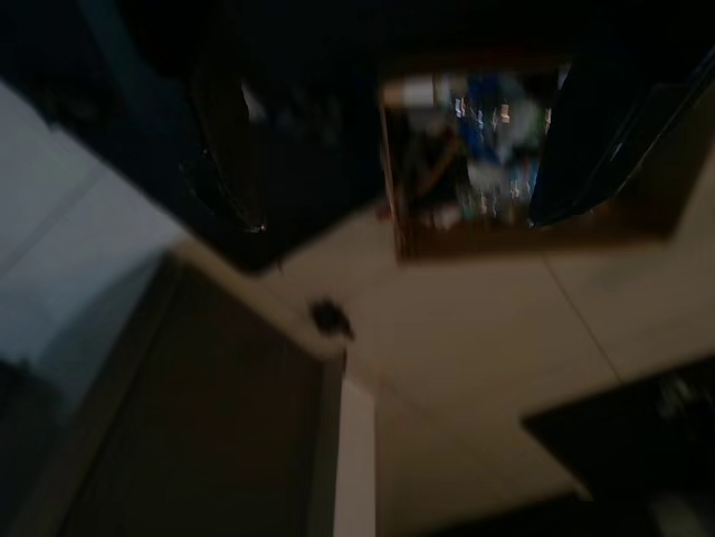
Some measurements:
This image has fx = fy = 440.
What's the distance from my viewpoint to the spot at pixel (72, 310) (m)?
It's 0.931 m away.
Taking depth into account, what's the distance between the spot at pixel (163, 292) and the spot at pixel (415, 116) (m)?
Approximately 0.505 m.
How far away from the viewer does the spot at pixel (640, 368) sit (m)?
The spot at pixel (640, 368) sits about 1.024 m away.
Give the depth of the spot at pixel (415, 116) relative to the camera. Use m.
Roughly 0.514 m.
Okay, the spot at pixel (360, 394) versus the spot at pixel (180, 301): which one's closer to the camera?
The spot at pixel (180, 301).
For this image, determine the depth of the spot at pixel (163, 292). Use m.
Close to 0.745 m.
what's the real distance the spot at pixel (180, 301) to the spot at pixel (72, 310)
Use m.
I get 0.339 m.
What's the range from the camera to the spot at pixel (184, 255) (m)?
Around 0.829 m.
